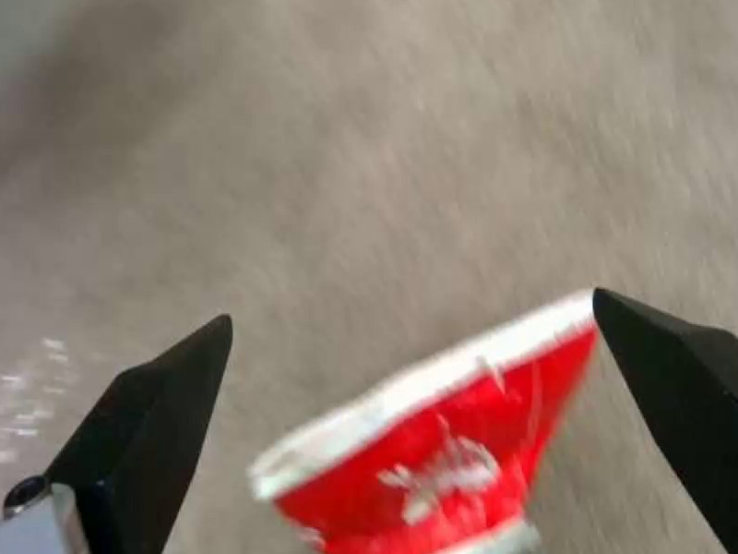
Say the depth of point 620,474. Use centimetres.
25.2
Is the camera more than 15 centimetres away from point 150,208? (Y/N)
Y
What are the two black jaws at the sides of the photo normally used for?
Gripping and picking things up.
distance camera the packet near 434,462
Use centimetres.
21.2
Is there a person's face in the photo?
No, there isn't.
Taking point 314,211 as the closer one, how much farther is point 112,105, in centimetres?
5.8
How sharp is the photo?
It is quite blurry, with little fine detail visible.
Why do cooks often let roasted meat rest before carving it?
Resting helps the meat keep more of its juices when it is cut.
